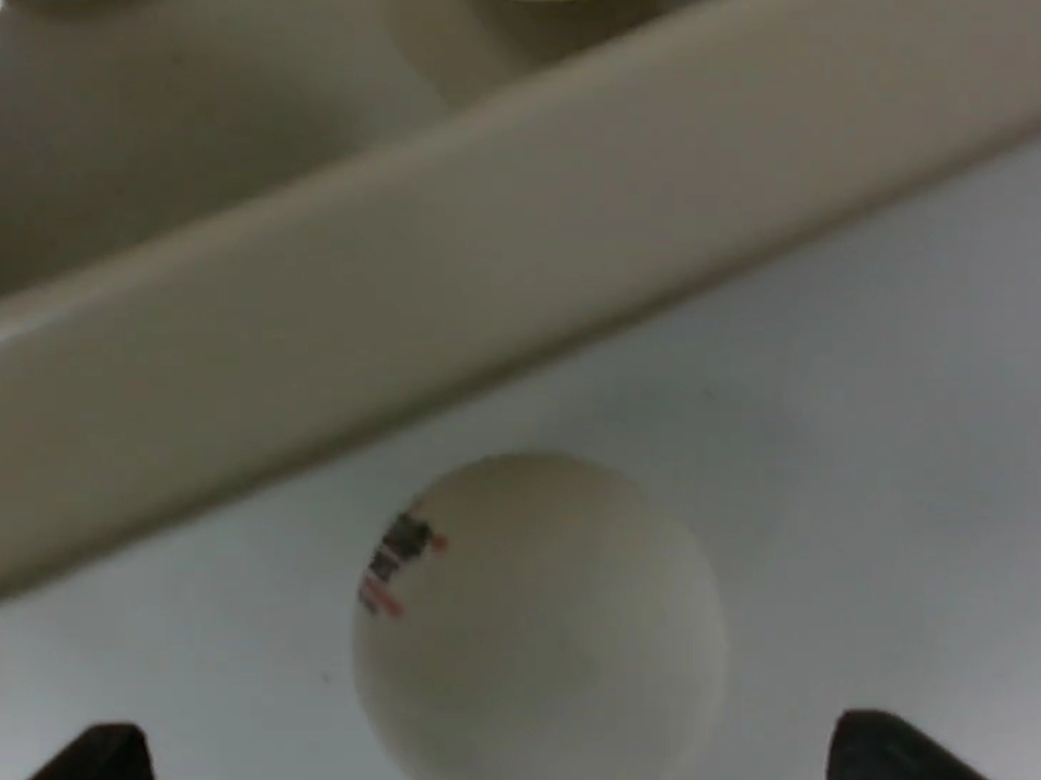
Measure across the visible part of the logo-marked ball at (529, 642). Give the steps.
True size ≈ 3.8 cm
Opposite edges: (351, 642), (727, 642)
Size in the image = 727 - 351 = 376 px
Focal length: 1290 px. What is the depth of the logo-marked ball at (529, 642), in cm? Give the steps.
Distance = focal length * true size / size in the image = 1290 * 3.8 / 376 = 13.0 cm
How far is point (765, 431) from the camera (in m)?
0.162
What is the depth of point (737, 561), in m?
0.161
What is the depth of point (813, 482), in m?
0.162
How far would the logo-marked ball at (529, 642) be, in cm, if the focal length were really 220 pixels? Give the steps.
Distance = focal length * true size / size in the image = 220 * 3.8 / 376 = 2.2 cm
